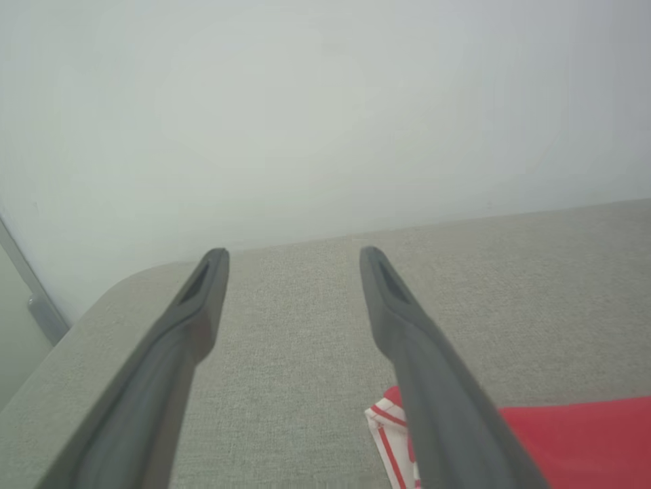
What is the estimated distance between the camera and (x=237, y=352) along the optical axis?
30.5 centimetres

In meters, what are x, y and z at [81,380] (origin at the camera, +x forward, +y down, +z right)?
(0.308, 0.133, -0.238)

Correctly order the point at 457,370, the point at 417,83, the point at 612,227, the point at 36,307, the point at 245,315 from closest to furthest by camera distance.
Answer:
the point at 457,370 → the point at 245,315 → the point at 612,227 → the point at 417,83 → the point at 36,307

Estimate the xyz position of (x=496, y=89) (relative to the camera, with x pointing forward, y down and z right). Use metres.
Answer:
(0.540, -0.253, 0.279)

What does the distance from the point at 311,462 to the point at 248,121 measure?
0.500 meters

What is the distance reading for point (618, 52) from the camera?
0.517 meters

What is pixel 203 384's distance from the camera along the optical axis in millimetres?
279

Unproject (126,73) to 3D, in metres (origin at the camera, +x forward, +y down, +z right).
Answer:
(0.507, -0.279, -0.325)

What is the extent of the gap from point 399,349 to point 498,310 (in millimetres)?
268

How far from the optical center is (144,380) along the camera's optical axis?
64mm

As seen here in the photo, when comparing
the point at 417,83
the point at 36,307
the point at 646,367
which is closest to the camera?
the point at 646,367

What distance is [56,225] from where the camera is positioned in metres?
0.637

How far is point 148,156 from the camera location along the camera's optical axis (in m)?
0.575

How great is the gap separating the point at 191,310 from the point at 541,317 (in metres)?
0.305

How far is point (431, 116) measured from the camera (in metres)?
0.557

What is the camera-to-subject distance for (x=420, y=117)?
21.93 inches

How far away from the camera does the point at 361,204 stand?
2.066ft

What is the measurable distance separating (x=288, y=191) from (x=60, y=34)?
0.443 meters

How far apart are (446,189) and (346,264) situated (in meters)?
0.315

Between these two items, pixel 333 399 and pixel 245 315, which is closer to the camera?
pixel 333 399

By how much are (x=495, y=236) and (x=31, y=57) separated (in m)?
0.755

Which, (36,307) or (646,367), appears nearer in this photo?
(646,367)

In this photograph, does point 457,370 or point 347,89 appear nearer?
point 457,370
